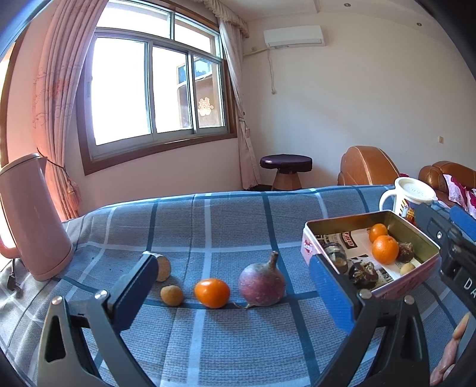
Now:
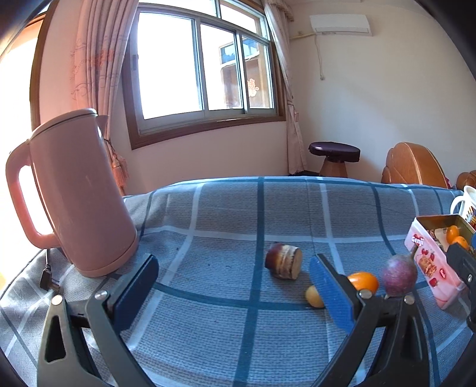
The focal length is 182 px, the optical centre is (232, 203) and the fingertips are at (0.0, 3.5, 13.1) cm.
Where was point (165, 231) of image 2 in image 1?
[89, 245]
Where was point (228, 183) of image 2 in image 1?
[133, 205]
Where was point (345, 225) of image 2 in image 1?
[226, 235]
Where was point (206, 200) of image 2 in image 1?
[115, 220]
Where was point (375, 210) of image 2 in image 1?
[265, 219]
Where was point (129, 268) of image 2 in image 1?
[64, 273]
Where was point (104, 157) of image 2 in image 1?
[45, 192]
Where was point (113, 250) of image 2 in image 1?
[53, 260]
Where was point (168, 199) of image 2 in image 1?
[93, 221]
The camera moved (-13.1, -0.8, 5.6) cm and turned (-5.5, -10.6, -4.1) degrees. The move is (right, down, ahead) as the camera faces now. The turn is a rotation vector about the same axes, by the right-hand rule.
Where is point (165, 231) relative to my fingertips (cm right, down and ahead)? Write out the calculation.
Same point in image 1: (89, 245)
Lens distortion: too large to triangulate
Depth by eye ~ 27.5 cm
Right of the camera ~ -10.7 cm
Down from the camera ~ 4.4 cm
Offset = (right, down, depth) - fingertips = (-10.7, 4.4, 27.5) - (0.0, 3.5, 13.1) = (-10.7, 0.9, 14.4) cm
If I closed now, would that point be between the fingertips? no
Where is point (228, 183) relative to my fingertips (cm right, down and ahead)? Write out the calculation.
Same point in image 1: (133, 205)
Lens distortion: too large to triangulate
Depth by eye ~ 30.9 cm
Right of the camera = (x - centre x) * depth / focal length = (228 - 232) * 30.9 / 182 = -0.7 cm
Down from the camera = (y - centre y) * depth / focal length = (183 - 203) * 30.9 / 182 = -3.4 cm
Offset = (right, down, depth) - fingertips = (-0.7, -3.4, 30.9) - (0.0, 3.5, 13.1) = (-0.7, -6.9, 17.8) cm
If I closed now, would that point be between the fingertips? no
